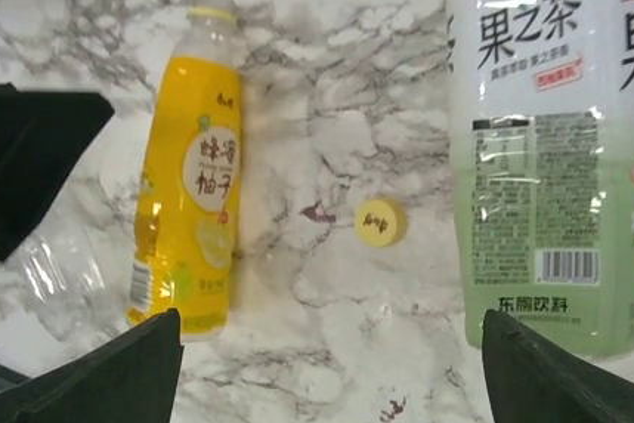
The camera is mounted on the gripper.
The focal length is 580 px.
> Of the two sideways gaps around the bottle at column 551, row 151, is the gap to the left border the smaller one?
no
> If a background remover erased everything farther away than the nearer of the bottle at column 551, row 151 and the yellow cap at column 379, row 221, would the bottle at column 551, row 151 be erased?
no
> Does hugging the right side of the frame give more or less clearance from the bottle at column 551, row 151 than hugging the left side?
less
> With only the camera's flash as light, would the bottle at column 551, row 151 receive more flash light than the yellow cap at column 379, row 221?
yes
